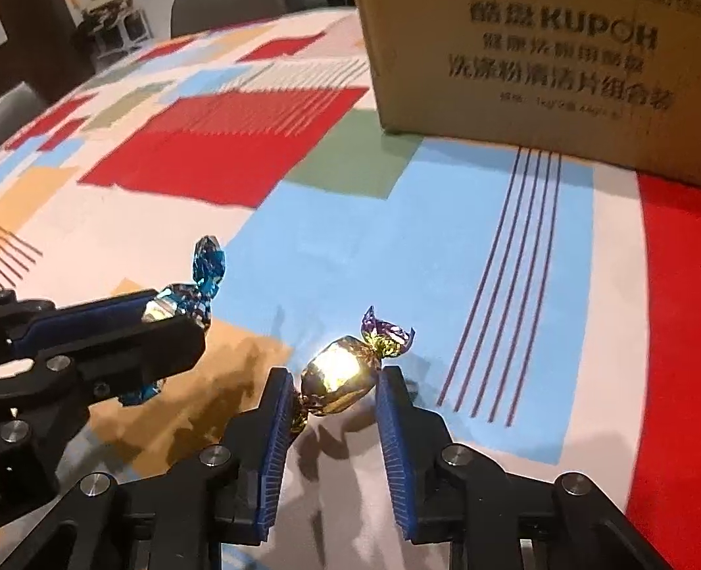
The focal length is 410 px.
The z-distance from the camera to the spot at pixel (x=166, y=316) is 121 millimetres.
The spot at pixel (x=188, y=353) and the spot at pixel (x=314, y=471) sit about 59 millimetres from each other.
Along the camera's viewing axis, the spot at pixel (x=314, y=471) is 131 millimetres out.
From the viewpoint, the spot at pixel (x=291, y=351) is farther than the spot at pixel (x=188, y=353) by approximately 48 millimetres.
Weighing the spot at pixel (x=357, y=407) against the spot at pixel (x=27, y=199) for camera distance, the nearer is the spot at pixel (x=357, y=407).
